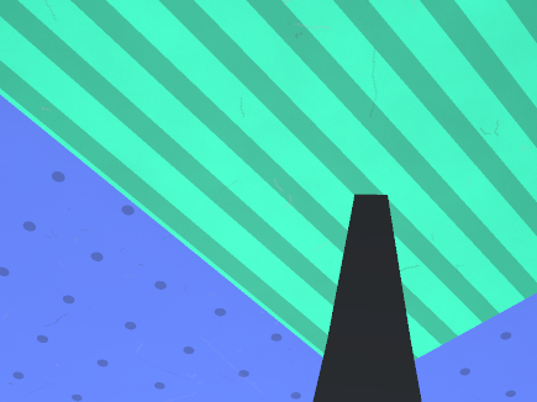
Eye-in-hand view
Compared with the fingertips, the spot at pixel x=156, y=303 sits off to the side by 4.6 inches left.
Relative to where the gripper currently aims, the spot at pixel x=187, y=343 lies 4.1 inches left and 7.6 inches down.
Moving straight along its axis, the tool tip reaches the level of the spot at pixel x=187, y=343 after 5.7 inches.
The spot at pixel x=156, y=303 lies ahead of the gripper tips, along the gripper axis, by 5.7 inches.
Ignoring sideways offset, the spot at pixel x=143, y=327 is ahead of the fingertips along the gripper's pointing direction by 5.7 inches.
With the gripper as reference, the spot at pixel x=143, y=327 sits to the left.
